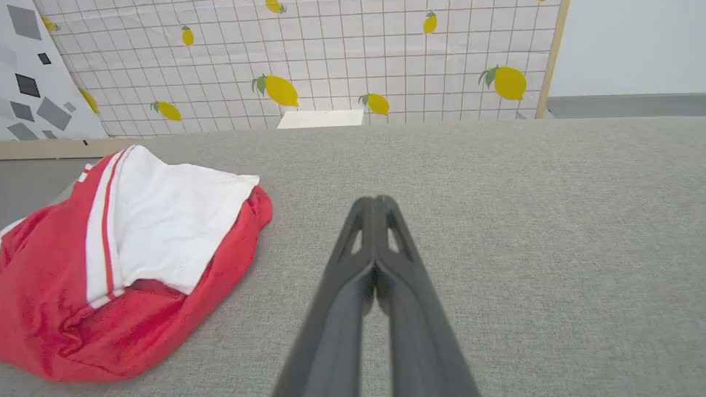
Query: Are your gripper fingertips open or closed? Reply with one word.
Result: Closed
Query: Depth to the spot at pixel <112, 262>, please. (in centimeters)
Result: 24.0
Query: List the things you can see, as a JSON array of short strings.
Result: ["red and white cloth", "grey surface", "gripper fingers", "white grid-patterned backdrop with lemons", "white panel with grey squares"]
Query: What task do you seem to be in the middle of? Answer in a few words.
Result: Handling or folding cloth
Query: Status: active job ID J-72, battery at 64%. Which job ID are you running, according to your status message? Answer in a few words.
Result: Job J-72
Query: How far does the spot at <676, 349> sit from the spot at pixel <112, 262>, in centimeters?
Result: 35.8
